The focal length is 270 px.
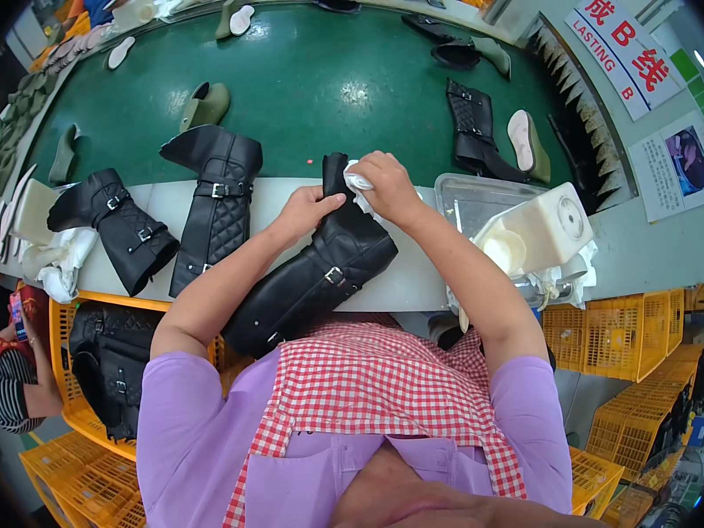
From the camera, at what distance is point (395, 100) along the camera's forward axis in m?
0.617

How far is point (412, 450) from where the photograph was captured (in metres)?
0.201

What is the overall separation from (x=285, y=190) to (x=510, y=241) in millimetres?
449

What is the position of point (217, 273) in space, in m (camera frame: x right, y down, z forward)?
(-0.174, 0.013, 0.322)

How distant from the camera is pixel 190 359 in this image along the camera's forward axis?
24.5 cm

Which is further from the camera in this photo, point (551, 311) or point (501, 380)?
point (551, 311)

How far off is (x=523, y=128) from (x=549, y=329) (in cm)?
132.5

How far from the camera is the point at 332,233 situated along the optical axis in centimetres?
41.1

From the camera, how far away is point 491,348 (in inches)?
12.59

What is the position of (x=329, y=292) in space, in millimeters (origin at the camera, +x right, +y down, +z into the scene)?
(-37, 45, 431)

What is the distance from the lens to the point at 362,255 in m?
0.409

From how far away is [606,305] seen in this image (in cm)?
92.5

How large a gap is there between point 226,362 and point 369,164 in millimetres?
548

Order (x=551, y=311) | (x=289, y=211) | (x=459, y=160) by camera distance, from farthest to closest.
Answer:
(x=551, y=311) > (x=459, y=160) > (x=289, y=211)

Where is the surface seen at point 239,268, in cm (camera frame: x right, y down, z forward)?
(-14.8, 0.6, 33.5)

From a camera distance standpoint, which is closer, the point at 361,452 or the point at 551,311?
the point at 361,452

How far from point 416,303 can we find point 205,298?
14.22 inches

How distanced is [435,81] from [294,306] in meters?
0.742

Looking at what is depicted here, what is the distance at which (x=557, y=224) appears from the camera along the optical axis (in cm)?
37.1

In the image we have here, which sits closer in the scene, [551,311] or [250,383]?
[250,383]

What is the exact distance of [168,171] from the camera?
20.25 inches

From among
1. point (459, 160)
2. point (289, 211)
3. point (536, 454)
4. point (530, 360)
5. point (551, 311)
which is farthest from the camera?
point (551, 311)

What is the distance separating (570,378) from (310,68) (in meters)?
2.417
